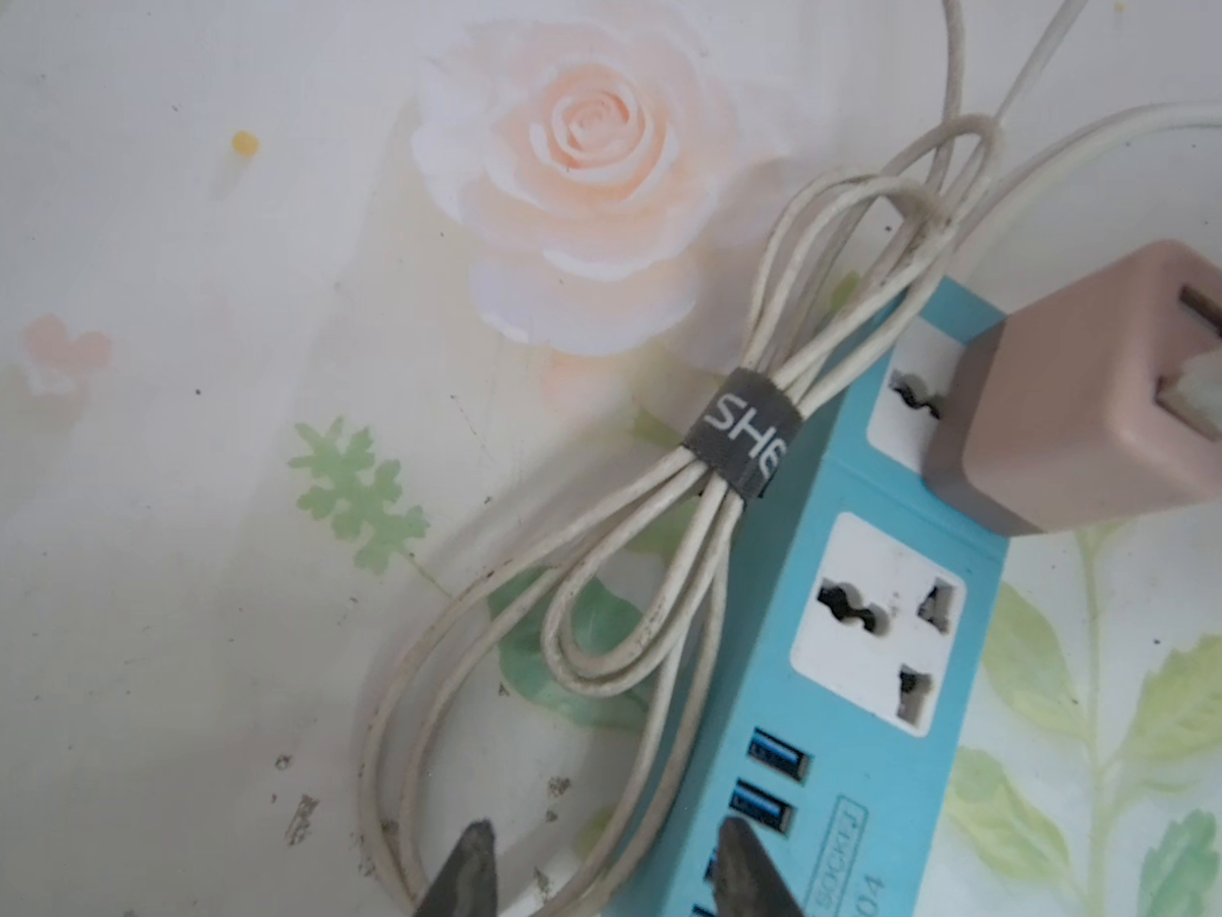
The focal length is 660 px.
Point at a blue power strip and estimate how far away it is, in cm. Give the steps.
Pixel: (865, 570)
Endpoints: (724, 633), (966, 697)
Size in the image = sqrt((966 - 724)**2 + (697 - 633)**2) = 250 px
Physical size ~ 5.3 cm
Depth = focal length * physical size / size in the image = 660 * 5.3 / 250 = 14.0 cm
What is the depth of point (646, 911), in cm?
12.3
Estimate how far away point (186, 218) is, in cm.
15.1
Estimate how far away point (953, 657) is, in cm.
14.1
